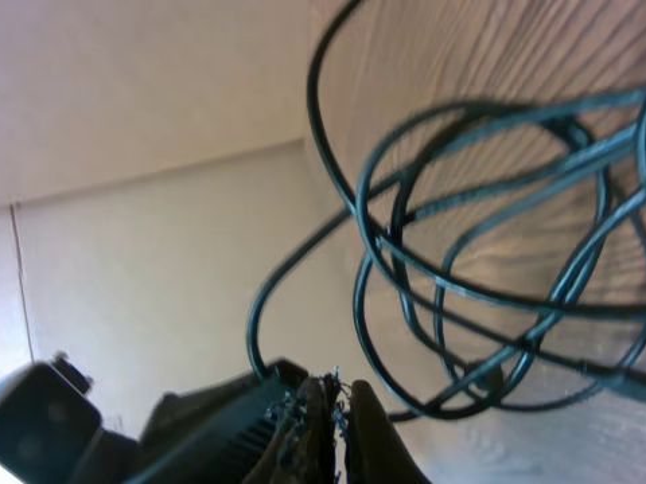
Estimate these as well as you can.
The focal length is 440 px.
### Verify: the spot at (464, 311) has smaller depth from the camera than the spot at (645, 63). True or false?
False.

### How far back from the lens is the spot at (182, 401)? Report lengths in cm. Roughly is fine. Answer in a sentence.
From the lens, the spot at (182, 401) is about 20 centimeters away.

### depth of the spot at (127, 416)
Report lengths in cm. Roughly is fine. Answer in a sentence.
The spot at (127, 416) lies at roughly 94 centimeters from the camera.

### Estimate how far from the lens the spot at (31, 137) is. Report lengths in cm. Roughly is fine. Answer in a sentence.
Along the camera's viewing axis, the spot at (31, 137) is 72 centimeters out.

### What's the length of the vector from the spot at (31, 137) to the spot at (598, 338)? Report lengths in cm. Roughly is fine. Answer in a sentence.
The spot at (31, 137) and the spot at (598, 338) are 81 centimeters apart.

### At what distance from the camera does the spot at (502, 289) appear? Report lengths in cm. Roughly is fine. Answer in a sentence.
Measured from the camera, the spot at (502, 289) is 29 centimeters away.

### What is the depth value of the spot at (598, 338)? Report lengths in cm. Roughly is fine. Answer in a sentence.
Relative to the camera, the spot at (598, 338) sits at a depth of 21 centimeters.

